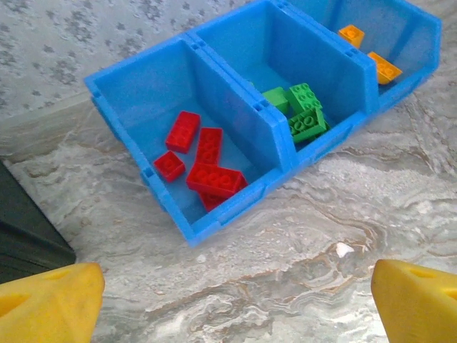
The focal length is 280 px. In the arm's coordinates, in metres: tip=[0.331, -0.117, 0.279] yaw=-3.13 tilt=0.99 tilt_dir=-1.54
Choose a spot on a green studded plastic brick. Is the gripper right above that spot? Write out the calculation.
Green studded plastic brick: at (275, 96)
Spot straight below the gripper: (241, 323)
Offset right in the image ≈ 0.056 m
Offset up in the image ≈ 0.306 m
Image right, in the arm's axes = (cos(yaw), sin(yaw)) = (cos(-3.13), sin(-3.13)) = (-1.000, -0.012)
Image up, in the arm's axes = (-sin(yaw), cos(yaw)) = (0.012, -1.000)
Move = offset right × image right + offset up × image up = 0.056 × (-1.000, -0.012) + 0.306 × (0.012, -1.000) = (-0.052, -0.307) m
Goal = tip + move = (0.331, -0.117) + (-0.052, -0.307) = (0.279, -0.424) m
Distance to move = √((-0.052)² + (-0.307)²) = 0.311 m
Lined up (within 0.02 m)? 0.311 ≥ 0.02, so no
